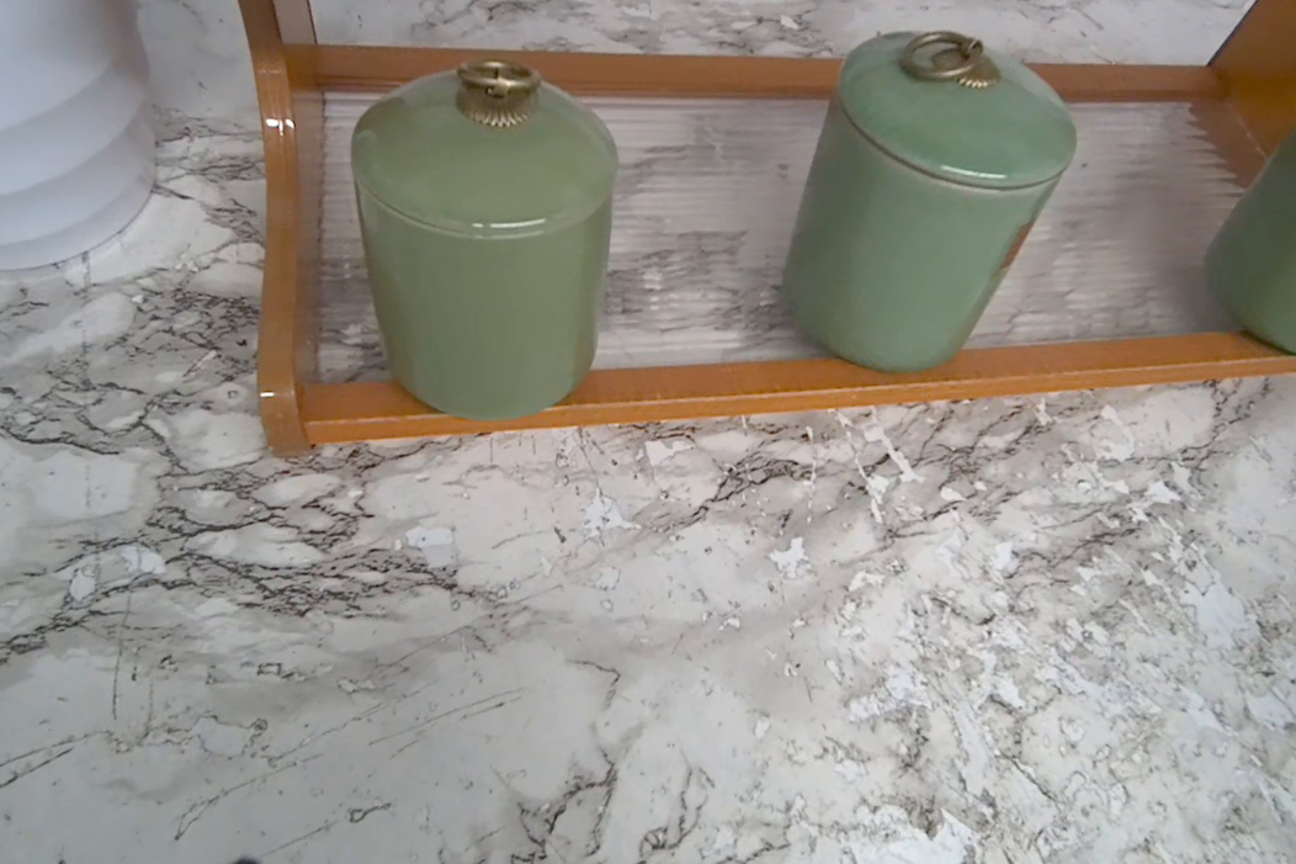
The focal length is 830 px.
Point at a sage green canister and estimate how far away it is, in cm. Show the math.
Pixel: (951, 136)
Edges: (818, 145), (1012, 258)
Apparent span = √((1012 - 818)² + (258 - 145)²) = 225 px
Actual span ≈ 7.2 cm
Depth = focal length · actual span / apparent span = 830 · 7.2 / 225 = 26.6 cm
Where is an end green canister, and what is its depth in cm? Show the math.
Pixel: (483, 157)
Edges: (364, 240), (607, 240)
Apparent span = 607 - 364 = 243 px
Actual span ≈ 6.8 cm
Depth = focal length · actual span / apparent span = 830 · 6.8 / 243 = 23.2 cm
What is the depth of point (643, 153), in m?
0.377
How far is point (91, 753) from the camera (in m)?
0.232
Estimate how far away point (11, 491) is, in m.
0.266
